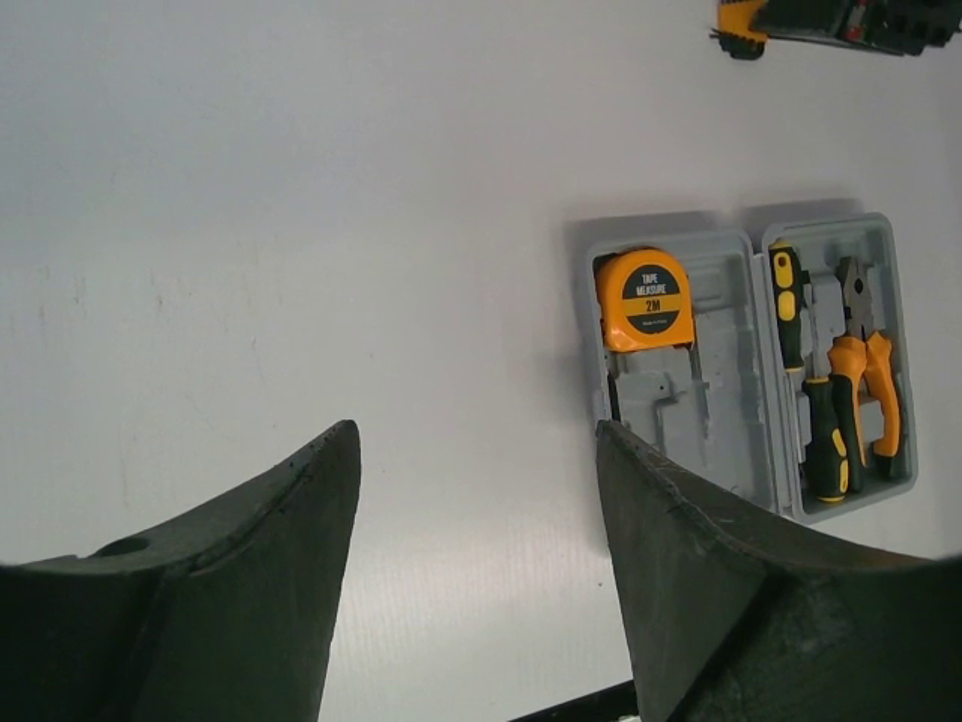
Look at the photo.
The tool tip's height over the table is 177 millimeters.
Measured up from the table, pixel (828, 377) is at 18 millimeters.
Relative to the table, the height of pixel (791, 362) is 21 millimeters.
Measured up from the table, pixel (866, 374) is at 19 millimeters.
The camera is 319 millimeters above the table.
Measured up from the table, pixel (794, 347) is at 22 millimeters.
